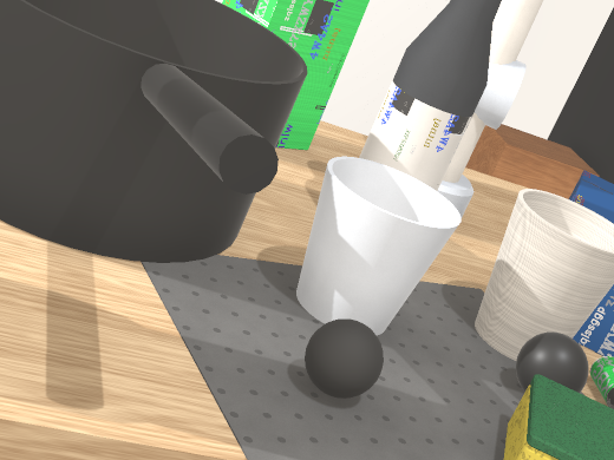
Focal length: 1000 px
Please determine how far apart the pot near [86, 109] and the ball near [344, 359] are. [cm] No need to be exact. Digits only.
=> 18
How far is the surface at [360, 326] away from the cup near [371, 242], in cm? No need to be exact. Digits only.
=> 6
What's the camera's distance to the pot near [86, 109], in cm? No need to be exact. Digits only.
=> 51
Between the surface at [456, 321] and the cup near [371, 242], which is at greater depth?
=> surface at [456, 321]
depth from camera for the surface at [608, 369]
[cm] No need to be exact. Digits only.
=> 62
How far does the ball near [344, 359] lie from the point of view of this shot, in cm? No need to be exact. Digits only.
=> 48
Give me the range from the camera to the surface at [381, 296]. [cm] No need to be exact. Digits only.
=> 56
